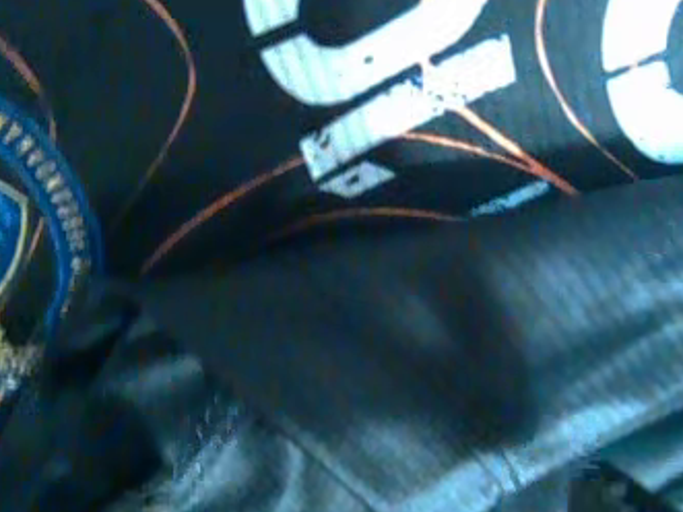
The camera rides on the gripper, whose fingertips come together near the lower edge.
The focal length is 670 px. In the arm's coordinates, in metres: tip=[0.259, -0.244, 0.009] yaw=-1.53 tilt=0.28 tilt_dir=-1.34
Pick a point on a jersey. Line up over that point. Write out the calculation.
Jersey: at (391, 341)
Where the gripper would land: (366, 498)
Offset right in the image ~ 0.005 m
Offset up in the image ~ 0.022 m
Image right, in the arm's axes = (cos(yaw), sin(yaw)) = (cos(-1.53), sin(-1.53)) = (0.041, -0.999)
Image up, in the arm's axes = (-sin(yaw), cos(yaw)) = (0.999, 0.041)
Move = offset right * image right + offset up * image up = 0.005 * (0.041, -0.999) + 0.022 * (0.999, 0.041) = (0.022, -0.004) m
New position = tip + move = (0.259, -0.244) + (0.022, -0.004) = (0.281, -0.248) m
Length of the move = sqrt(0.022**2 + (-0.004)**2) = 0.022 m
Lined up before the move (within 0.02 m)? 0.022 >= 0.02, so no
